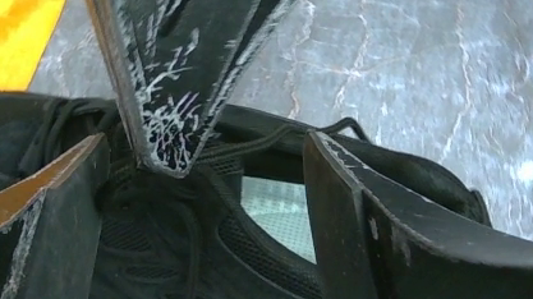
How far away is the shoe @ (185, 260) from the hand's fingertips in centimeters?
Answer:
6.3
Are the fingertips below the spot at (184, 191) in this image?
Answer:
no
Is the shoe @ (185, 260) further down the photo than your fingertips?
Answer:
yes
